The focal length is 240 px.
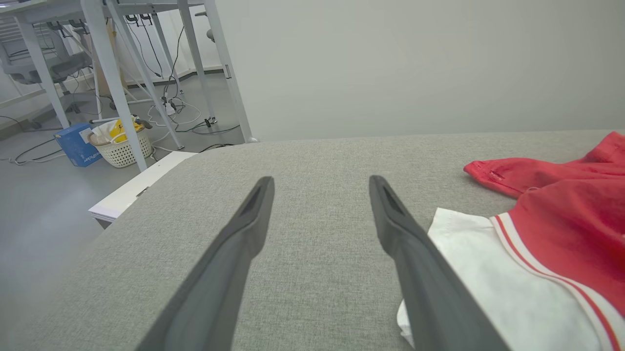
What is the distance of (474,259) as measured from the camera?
187 millimetres

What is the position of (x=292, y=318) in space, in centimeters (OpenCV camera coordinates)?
(-1.4, 11.2, 17.4)

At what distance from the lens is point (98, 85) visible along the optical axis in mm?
1995

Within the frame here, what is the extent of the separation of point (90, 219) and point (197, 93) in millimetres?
1609

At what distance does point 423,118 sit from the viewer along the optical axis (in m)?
0.60

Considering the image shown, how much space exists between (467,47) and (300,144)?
41.6cm

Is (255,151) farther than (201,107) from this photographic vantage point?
No

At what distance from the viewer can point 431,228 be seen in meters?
0.21

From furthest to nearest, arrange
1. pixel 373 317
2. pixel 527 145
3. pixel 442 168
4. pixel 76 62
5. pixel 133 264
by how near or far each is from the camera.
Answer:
pixel 76 62 → pixel 527 145 → pixel 442 168 → pixel 133 264 → pixel 373 317

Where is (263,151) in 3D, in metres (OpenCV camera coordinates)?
(-0.081, -0.027, 0.403)

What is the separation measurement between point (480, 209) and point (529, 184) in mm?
52

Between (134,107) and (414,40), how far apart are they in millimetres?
2427

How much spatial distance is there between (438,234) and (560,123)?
611mm

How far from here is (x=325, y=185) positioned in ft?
0.96

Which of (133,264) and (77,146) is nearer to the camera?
(133,264)

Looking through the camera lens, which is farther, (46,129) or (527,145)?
(46,129)

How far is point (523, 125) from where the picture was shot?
56.1cm

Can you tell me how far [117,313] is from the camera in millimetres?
195

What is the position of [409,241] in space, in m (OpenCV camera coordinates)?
(0.030, 0.023, 0.072)

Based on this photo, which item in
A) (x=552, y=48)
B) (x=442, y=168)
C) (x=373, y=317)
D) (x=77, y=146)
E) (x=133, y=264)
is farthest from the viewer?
(x=77, y=146)

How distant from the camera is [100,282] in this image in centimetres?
22.5

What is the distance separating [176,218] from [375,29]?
0.52 metres

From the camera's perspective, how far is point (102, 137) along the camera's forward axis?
48.13 inches
